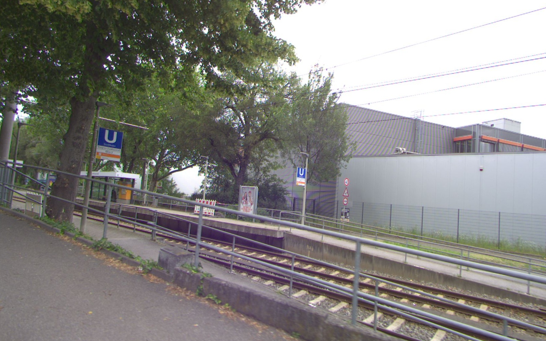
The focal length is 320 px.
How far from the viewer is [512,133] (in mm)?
38927

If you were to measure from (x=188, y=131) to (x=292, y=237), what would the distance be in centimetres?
1862

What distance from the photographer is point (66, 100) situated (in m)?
8.46

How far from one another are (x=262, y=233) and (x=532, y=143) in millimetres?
41880

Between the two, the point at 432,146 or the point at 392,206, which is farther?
the point at 432,146

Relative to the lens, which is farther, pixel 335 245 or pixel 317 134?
pixel 317 134

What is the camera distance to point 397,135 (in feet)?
119

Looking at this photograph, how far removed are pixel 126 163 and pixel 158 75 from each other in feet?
154

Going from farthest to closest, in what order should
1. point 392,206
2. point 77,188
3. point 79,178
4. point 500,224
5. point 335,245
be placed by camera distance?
point 392,206 > point 500,224 > point 335,245 > point 77,188 > point 79,178

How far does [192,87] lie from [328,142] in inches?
608

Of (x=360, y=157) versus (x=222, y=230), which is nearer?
(x=222, y=230)

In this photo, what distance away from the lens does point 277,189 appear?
128 feet

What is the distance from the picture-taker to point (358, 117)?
34558 mm

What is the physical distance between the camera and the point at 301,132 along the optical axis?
25264 millimetres

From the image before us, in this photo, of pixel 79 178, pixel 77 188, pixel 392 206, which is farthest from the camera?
pixel 392 206

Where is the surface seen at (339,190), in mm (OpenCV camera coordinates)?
(6886, 2060, 33049)

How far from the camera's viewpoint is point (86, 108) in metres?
6.81

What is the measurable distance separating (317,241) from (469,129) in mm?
32650

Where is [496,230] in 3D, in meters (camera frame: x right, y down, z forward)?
(17.07, 4.43, 23.72)

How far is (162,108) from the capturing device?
37644 mm

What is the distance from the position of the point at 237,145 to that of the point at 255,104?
3.97 m

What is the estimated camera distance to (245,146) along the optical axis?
2938 centimetres

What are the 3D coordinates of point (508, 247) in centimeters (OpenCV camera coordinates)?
(1572, 496, 2065)
